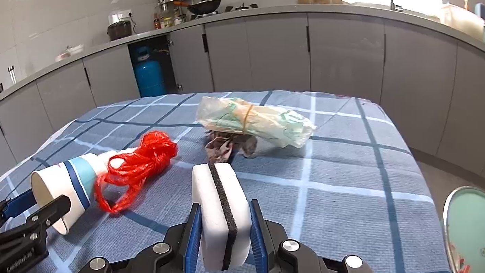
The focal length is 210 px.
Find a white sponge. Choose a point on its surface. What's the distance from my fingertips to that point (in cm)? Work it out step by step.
Where the fingertips would meet: at (224, 213), depth ~ 12.9 cm
White sponge: at (218, 192), depth ~ 12.0 cm
Forward = object depth - fingertip depth = 12.0 - 12.9 = -0.9 cm
Right of the fingertips ~ -0.3 cm
Down from the fingertips ~ -1.5 cm
Straight-line distance = sqrt(forward**2 + right**2 + down**2) = sqrt((-0.9)**2 + (-0.3)**2 + (-1.5)**2) = 1.8 cm
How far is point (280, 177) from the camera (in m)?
0.25
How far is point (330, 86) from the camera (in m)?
1.05
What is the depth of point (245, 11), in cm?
113.0
